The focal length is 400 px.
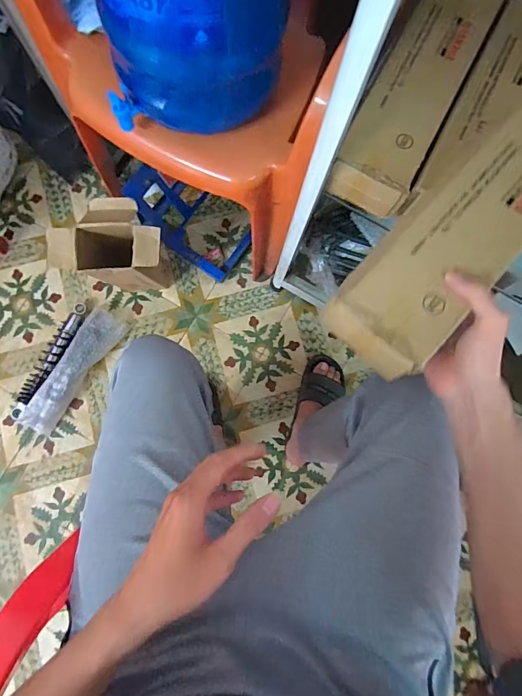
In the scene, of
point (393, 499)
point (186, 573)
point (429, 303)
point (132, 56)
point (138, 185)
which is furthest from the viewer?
point (138, 185)

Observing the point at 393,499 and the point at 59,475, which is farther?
the point at 59,475

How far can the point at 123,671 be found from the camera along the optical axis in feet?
1.270

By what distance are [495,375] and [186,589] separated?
33.4 centimetres

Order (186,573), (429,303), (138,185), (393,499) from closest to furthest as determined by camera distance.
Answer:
(186,573)
(429,303)
(393,499)
(138,185)

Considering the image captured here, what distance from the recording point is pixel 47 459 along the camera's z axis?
946 mm

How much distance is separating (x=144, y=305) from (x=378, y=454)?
72.2 cm

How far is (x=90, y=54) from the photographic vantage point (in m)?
0.637

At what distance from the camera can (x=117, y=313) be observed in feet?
3.279

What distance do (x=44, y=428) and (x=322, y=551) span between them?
760 millimetres

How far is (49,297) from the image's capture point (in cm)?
98.5

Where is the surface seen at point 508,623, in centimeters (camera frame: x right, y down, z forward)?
(20.4, 22.8, 34.9)

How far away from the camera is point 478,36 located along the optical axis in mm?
528

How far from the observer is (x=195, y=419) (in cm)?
52.4

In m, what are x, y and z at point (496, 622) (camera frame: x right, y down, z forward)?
(0.199, 0.232, 0.357)

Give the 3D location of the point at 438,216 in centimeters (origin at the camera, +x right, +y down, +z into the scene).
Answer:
(18.4, -13.8, 41.9)

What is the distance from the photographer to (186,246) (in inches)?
40.28

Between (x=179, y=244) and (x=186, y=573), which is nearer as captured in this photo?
(x=186, y=573)

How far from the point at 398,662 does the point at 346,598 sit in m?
0.070

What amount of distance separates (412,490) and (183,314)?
0.704 m

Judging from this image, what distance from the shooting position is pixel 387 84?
0.517 m

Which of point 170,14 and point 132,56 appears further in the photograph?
point 132,56

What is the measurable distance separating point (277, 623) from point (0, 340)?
912 mm
